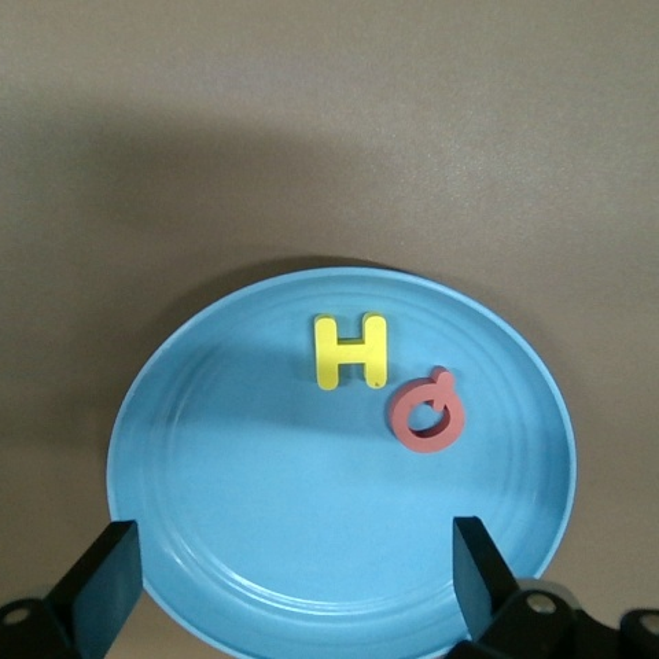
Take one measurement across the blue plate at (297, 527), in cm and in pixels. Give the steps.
Real span ≈ 19.3 cm
Edges: (109, 463), (574, 463)
Apparent span = 574 - 109 = 465 px
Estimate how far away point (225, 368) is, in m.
0.225
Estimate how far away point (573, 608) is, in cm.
10.4
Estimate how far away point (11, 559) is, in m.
0.255
